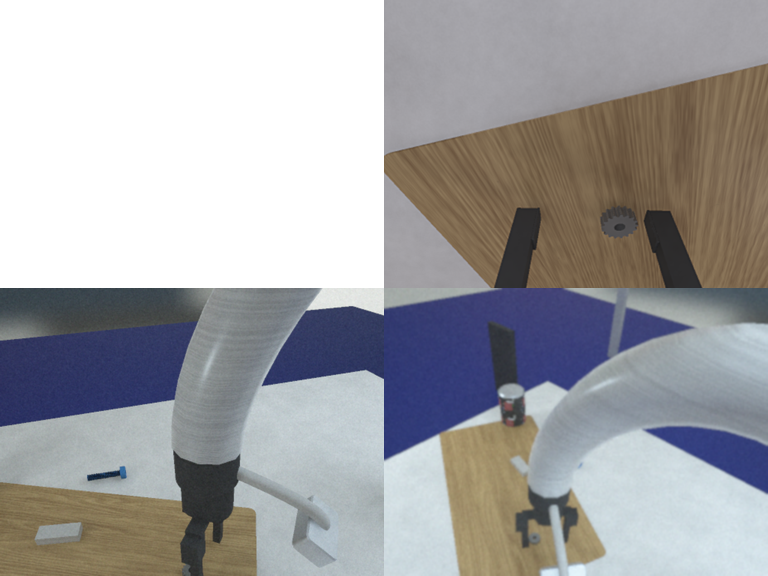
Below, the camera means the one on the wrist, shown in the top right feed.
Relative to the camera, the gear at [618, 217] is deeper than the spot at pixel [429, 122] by 1.2 inches.
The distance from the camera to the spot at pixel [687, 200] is 5.7 inches.
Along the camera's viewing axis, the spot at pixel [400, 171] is 4.9 inches out.
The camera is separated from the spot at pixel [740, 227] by 6.4 inches.
